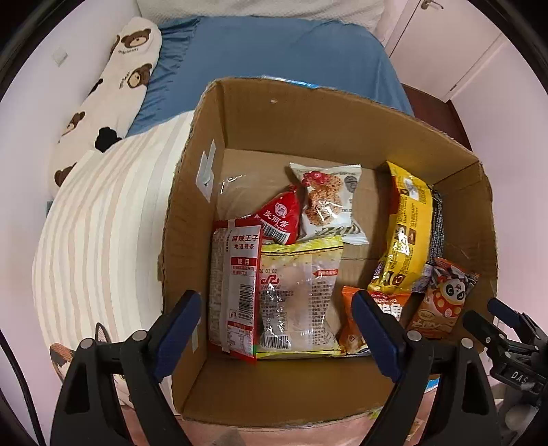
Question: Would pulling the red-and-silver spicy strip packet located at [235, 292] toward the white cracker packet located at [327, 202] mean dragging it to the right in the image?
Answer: Yes

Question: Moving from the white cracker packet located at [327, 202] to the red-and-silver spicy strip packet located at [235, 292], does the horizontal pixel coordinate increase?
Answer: No

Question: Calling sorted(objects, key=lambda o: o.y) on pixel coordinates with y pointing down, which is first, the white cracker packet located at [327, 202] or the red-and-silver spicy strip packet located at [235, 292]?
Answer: The white cracker packet

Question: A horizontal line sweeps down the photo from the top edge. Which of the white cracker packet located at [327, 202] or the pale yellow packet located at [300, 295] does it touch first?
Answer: The white cracker packet

